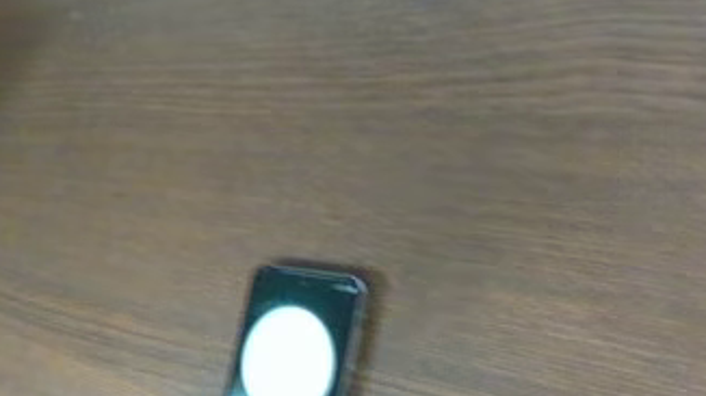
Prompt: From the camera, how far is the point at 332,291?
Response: About 13.5 inches.

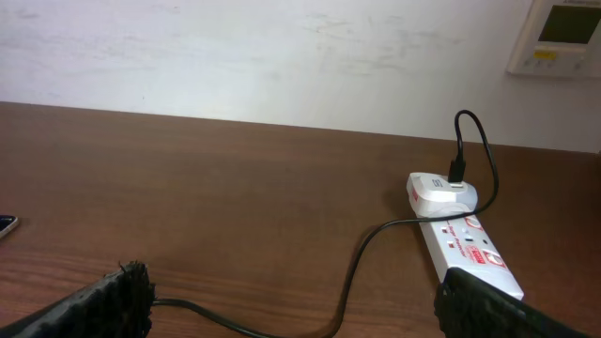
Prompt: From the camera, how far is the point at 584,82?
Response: About 21.2 inches.

